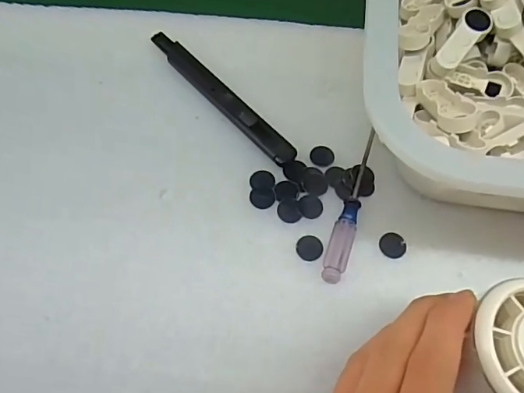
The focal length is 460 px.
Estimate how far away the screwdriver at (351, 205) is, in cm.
27.1
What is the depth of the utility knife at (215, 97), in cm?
30.4
